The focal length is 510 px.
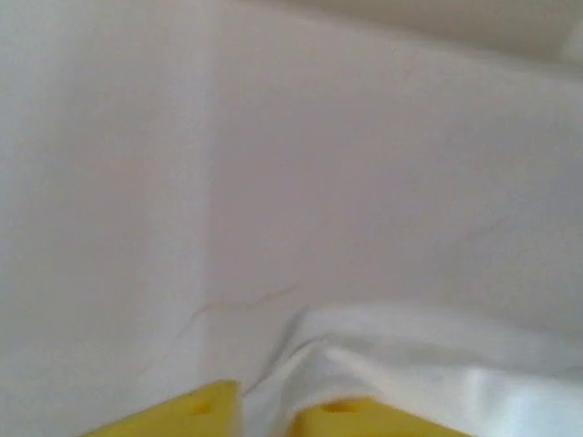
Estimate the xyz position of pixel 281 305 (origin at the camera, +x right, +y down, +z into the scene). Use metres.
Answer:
(-0.007, 0.059, 0.340)

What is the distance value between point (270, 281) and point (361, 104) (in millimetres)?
200

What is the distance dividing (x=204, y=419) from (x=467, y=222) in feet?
1.351

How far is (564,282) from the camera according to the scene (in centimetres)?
47.0

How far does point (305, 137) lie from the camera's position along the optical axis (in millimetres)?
413

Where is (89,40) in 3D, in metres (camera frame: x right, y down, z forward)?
(-0.151, -0.132, 0.364)

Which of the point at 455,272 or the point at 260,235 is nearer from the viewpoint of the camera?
the point at 260,235

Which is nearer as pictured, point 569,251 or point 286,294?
point 286,294

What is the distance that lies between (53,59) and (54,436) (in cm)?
24.8

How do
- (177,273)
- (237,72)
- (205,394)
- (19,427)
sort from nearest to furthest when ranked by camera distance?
(205,394)
(19,427)
(177,273)
(237,72)

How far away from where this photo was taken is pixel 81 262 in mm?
295

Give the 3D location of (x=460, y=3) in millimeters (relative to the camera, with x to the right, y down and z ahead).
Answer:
(177, -226, 537)

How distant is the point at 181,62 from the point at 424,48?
0.903 ft

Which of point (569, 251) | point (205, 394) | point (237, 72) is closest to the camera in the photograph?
point (205, 394)

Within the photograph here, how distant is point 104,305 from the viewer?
0.953ft

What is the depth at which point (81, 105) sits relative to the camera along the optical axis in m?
0.339

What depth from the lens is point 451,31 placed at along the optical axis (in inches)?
22.51

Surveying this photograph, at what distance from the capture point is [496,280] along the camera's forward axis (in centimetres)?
43.5

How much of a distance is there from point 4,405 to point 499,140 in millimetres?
483

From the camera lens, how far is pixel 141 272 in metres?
0.308

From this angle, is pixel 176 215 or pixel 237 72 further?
pixel 237 72

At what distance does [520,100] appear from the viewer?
22.47 inches

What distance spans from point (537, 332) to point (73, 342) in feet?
1.186
